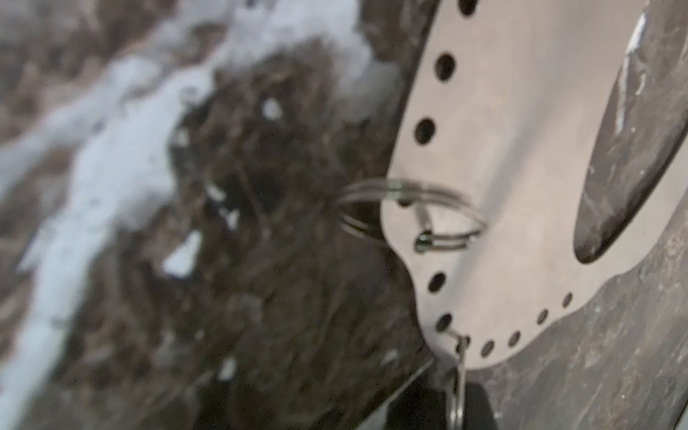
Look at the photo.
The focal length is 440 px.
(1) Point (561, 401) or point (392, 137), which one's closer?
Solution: Point (392, 137).
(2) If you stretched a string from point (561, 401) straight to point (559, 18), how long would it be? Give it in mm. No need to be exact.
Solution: About 108 mm.
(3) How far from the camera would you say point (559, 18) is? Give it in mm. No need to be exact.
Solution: About 74 mm.
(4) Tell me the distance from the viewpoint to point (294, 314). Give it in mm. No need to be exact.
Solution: About 75 mm.
